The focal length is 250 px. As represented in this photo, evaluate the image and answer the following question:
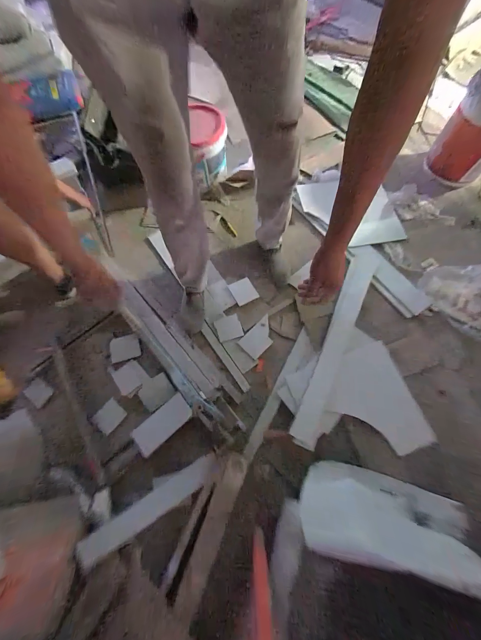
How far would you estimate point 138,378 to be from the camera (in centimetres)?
95.5

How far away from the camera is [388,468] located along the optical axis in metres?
0.784

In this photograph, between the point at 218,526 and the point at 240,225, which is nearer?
the point at 218,526

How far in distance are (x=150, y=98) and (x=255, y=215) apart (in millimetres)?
822

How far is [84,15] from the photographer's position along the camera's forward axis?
37.2 cm

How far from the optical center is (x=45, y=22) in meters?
1.598

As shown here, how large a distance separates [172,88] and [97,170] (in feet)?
3.330

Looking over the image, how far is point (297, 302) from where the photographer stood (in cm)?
104.3

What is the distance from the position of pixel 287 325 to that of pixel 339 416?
38.2 centimetres

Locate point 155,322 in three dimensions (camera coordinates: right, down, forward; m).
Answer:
(-0.364, 0.009, 1.052)

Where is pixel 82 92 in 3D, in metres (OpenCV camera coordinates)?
(-1.093, -1.579, 1.702)

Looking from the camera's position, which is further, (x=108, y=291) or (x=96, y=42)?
(x=108, y=291)

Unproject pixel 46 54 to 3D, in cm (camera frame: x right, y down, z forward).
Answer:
(-125.6, -171.6, 158.9)

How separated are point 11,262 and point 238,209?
1.026 meters

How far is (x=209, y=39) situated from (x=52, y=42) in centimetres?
211.4

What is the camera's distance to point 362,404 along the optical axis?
88.4cm

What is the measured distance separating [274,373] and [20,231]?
1203mm

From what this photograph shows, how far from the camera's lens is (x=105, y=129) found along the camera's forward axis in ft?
3.860

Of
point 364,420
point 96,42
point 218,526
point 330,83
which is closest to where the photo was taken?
point 96,42

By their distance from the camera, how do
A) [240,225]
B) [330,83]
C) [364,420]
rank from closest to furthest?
[364,420] → [240,225] → [330,83]

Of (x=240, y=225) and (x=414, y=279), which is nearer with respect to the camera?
(x=414, y=279)

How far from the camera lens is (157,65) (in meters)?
0.447

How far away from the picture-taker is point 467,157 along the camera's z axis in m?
1.123
